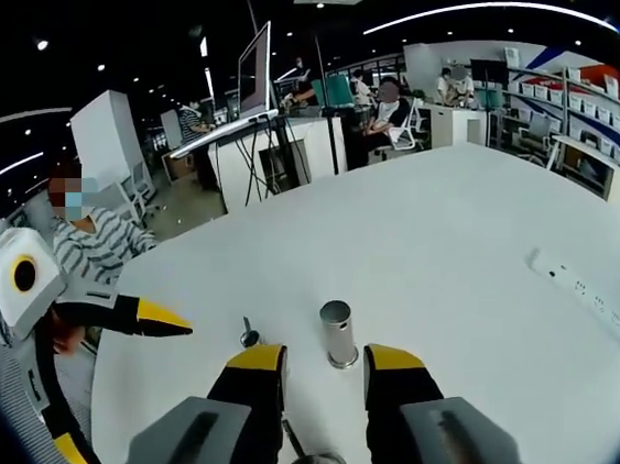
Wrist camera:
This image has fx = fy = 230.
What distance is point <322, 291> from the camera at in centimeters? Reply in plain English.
Somewhere near 24.2 cm.
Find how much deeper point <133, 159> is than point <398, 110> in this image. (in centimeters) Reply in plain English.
Close to 84.2 cm.
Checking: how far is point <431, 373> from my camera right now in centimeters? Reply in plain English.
Around 14.0 cm.
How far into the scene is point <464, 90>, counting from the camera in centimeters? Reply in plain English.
That's 279.0 cm.
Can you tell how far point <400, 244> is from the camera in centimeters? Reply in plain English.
28.6 cm or so.
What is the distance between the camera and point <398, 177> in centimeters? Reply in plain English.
That's 48.2 cm.
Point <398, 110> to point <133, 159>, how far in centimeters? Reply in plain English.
Close to 376.1 cm.
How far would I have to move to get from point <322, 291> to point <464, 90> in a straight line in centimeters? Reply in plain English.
approx 445.0 cm
